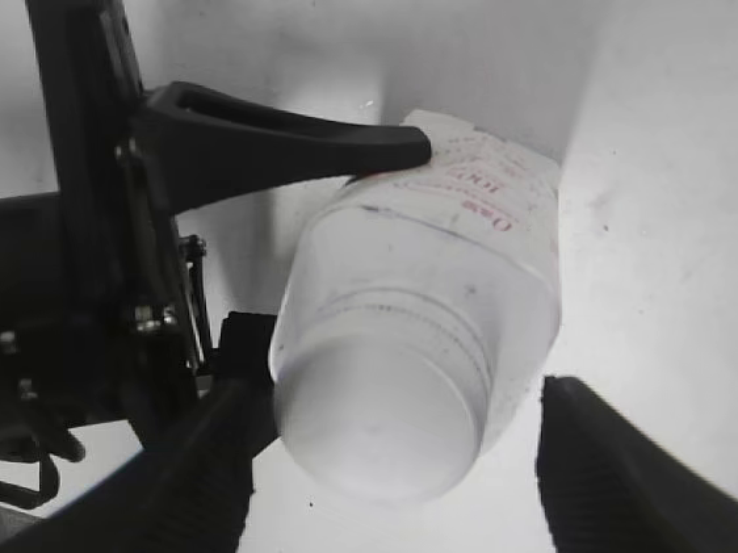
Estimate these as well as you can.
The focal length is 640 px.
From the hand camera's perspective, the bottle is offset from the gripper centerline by 2.1 cm up.
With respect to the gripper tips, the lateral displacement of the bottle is 0.4 cm right.
